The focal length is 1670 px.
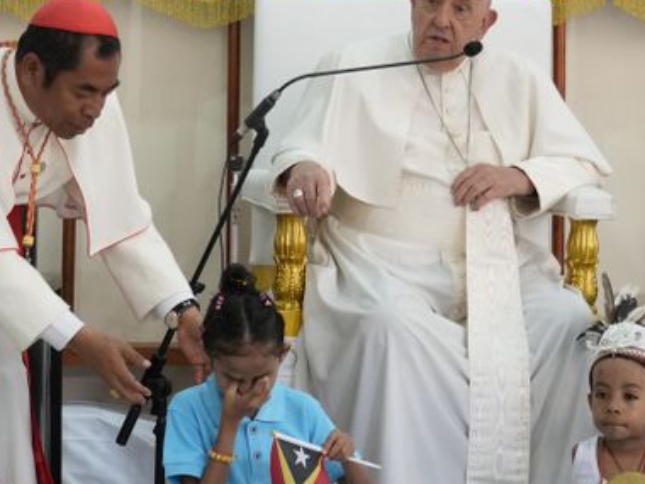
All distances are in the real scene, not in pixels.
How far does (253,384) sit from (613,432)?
3.08 ft

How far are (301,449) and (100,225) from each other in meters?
1.07

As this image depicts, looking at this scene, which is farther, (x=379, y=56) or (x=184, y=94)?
(x=184, y=94)

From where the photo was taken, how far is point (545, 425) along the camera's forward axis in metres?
4.81

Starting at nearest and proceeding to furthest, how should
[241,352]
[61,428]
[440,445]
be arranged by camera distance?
[241,352] → [440,445] → [61,428]

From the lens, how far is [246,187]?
5.30m

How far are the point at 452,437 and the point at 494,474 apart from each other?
159mm

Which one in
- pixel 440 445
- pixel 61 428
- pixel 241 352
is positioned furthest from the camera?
pixel 61 428

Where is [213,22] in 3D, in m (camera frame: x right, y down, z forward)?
(-0.42, -0.84, 6.45)

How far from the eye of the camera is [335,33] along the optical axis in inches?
232

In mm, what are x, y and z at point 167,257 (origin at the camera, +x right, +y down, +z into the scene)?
(-433, 42, 4694)

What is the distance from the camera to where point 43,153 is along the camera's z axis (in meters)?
4.59

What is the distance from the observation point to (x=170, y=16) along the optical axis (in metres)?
6.50

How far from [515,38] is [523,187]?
994 millimetres

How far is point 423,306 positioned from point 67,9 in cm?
134

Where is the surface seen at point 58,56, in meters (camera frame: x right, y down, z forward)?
(-0.68, -0.48, 4.33)

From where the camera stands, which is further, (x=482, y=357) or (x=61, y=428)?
(x=61, y=428)

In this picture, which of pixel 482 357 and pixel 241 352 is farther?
pixel 482 357

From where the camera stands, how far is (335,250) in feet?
17.1

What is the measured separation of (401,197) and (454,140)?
0.87 ft

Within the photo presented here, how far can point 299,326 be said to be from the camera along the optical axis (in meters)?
4.95

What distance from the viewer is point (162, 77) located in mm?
6595

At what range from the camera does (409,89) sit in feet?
17.7
